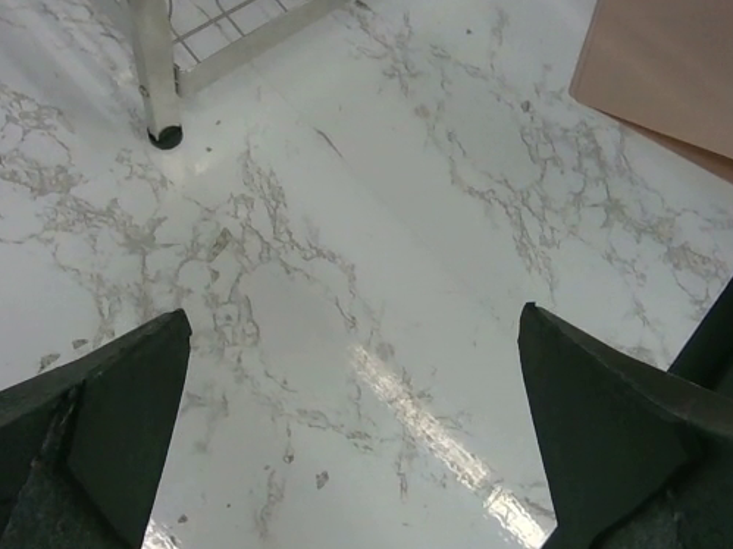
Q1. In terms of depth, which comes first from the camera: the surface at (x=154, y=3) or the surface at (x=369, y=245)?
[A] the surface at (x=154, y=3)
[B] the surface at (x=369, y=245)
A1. A

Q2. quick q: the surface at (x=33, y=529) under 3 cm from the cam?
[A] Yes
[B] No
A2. B

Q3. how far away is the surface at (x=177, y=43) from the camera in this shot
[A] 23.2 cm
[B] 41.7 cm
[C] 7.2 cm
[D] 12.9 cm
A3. B

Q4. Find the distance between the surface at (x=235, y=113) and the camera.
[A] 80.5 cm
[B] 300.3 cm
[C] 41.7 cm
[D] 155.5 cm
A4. C

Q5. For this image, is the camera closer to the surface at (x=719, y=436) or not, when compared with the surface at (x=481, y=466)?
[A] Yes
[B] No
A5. A

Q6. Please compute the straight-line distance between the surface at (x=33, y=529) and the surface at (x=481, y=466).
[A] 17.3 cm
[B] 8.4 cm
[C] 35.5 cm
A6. C

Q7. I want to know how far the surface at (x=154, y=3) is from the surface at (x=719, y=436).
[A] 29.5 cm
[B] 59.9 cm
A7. A

